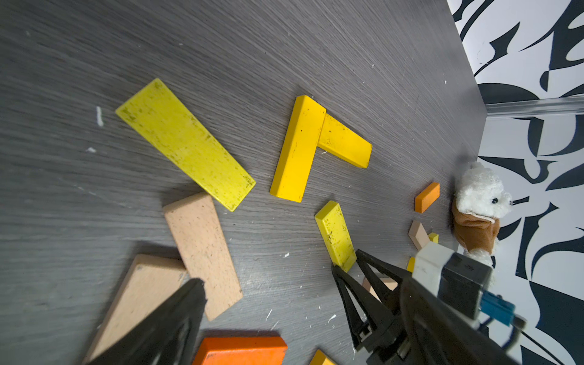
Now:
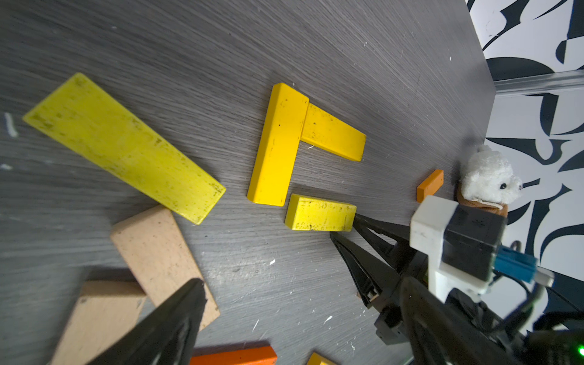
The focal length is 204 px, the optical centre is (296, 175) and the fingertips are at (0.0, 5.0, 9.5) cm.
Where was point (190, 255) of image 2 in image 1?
[223, 238]
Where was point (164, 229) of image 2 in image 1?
[205, 212]
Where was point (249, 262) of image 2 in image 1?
[267, 252]
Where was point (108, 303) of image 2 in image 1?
[157, 273]
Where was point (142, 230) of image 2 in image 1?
[189, 211]
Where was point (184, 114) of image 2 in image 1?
[225, 116]
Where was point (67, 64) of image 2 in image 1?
[145, 71]
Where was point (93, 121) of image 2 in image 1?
[163, 117]
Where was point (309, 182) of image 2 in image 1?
[321, 184]
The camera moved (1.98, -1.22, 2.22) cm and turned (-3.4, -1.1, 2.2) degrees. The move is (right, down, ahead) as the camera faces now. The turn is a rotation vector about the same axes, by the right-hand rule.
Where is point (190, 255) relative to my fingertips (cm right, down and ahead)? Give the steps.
Match in image 1: (223, 238)
Lens distortion: small
With the camera's turn undone = (223, 238) rotated by (3.4, 1.1, -2.2) degrees = (231, 227)
Disparity in x = 231 - 190 = 41 px
Pixels from centre = 231 - 296 = -65 px
Depth = (focal length * move right - pixels from centre * move ahead) / disparity = (204 * 1.98 - (-65) * 2.22) / 41 = (403.92 - (-144.3)) / 41 = 548.22 / 41 = 13.4 cm
Right of the camera ≈ -7.0 cm
Down from the camera ≈ 4.9 cm
Offset = (right, down, depth) - fingertips = (-7.0, 4.9, 13.4) - (0.0, 5.0, 9.5) = (-7.0, -0.1, 3.9) cm
Between the fingers? no
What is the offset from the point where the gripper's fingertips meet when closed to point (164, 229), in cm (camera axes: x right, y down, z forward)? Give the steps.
Match in image 1: (205, 212)
Lens distortion: small
With the camera's turn undone = (205, 212) rotated by (3.4, 1.1, -2.2) degrees = (212, 203)
Disparity in x = 212 - 164 = 48 px
Pixels from centre = 212 - 296 = -84 px
Depth = (focal length * move right - pixels from centre * move ahead) / disparity = (204 * 1.98 - (-84) * 2.22) / 48 = (403.92 - (-186.48)) / 48 = 590.4 / 48 = 12.3 cm
Right of the camera ≈ -8.0 cm
Down from the camera ≈ 3.1 cm
Offset = (right, down, depth) - fingertips = (-8.0, 3.1, 12.3) - (0.0, 5.0, 9.5) = (-8.0, -1.9, 2.8) cm
Between the fingers? no
